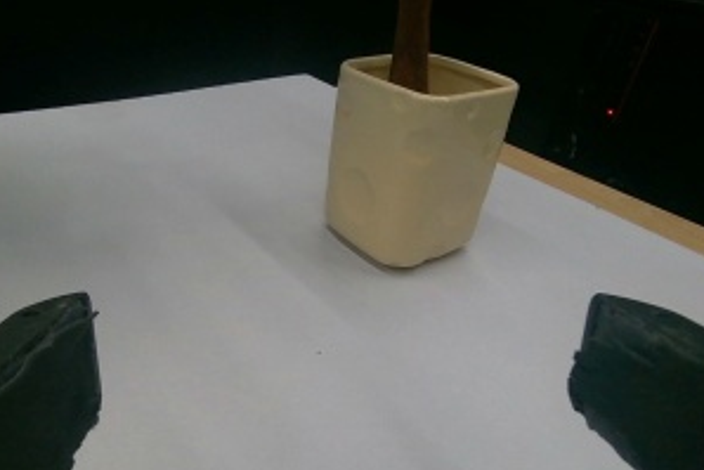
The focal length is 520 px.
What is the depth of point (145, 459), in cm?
20.7
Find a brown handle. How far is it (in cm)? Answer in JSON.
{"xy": [409, 38], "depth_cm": 28.9}
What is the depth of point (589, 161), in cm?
171.6
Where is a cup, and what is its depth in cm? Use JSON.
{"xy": [414, 161], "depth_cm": 27.4}
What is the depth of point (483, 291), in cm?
31.2
